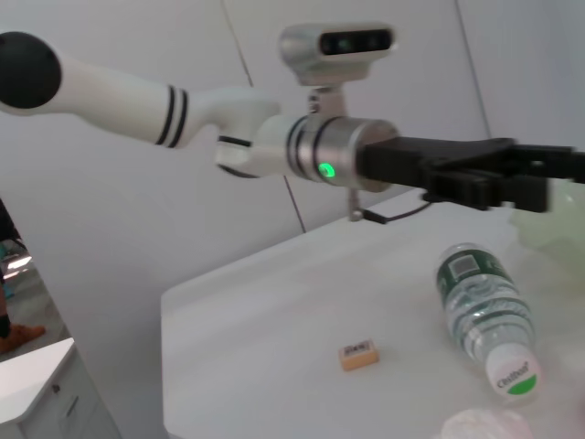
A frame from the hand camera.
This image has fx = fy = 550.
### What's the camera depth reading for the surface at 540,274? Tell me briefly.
Close to 20.9 inches.

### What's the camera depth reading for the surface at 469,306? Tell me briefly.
Close to 16.1 inches.

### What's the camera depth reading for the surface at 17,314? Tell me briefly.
Close to 126.1 inches.

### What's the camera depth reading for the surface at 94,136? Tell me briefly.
Close to 32.1 inches.

